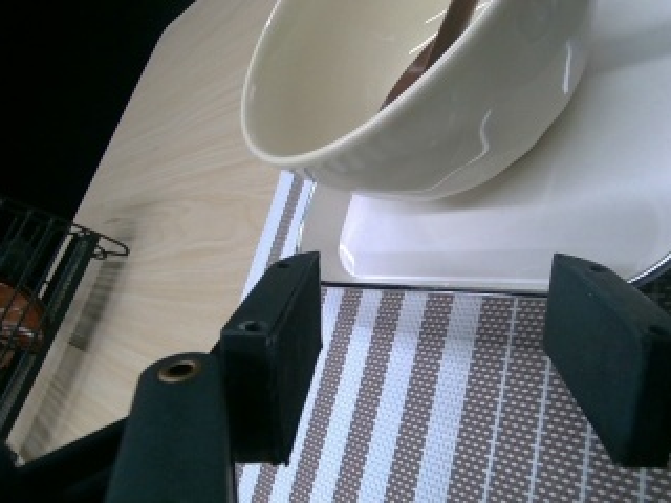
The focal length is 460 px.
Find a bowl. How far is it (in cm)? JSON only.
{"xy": [416, 149], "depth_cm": 11.5}
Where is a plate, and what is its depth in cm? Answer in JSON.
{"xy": [604, 198], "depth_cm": 13.2}
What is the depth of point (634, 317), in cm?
6.8
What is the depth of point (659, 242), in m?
0.118
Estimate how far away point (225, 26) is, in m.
0.482
